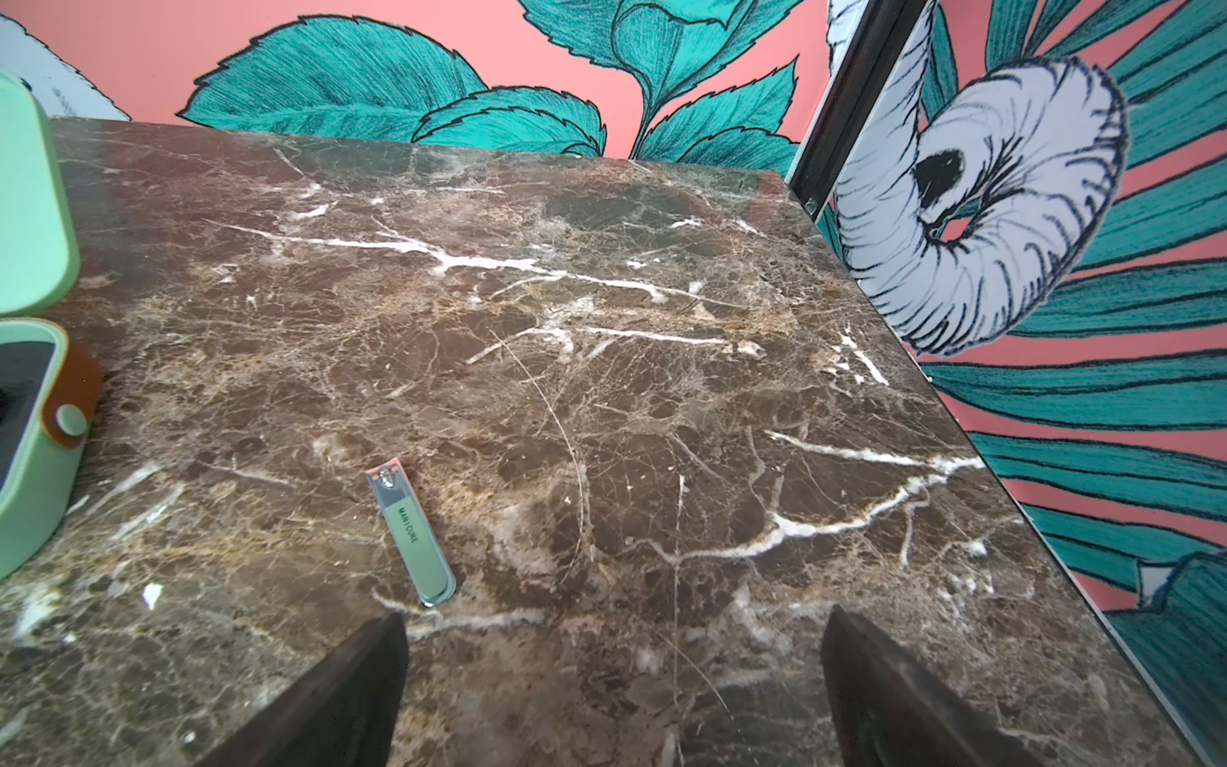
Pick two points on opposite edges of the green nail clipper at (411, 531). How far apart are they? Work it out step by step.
Real size ~ 6.2 cm
Endpoints: (381, 464), (443, 602)
Apparent size = sqrt((443 - 381)**2 + (602 - 464)**2) = 151 px
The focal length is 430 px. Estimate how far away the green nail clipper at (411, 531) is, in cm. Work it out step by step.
Distance = focal length * real size / apparent size = 430 * 6.2 / 151 = 17.7 cm
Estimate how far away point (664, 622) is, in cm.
16.2
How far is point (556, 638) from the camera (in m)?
0.154
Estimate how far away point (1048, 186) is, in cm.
26.8
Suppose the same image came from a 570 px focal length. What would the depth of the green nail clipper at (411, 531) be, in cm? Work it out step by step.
Distance = focal length * real size / apparent size = 570 * 6.2 / 151 = 23.4 cm
